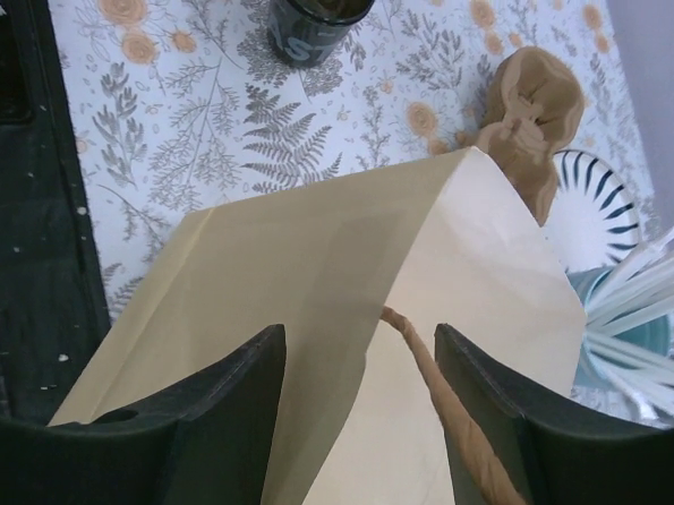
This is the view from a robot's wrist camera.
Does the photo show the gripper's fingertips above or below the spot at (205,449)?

Above.

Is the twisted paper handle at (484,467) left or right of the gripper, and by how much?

Right: 25 millimeters.

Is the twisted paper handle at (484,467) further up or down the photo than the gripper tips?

Down.

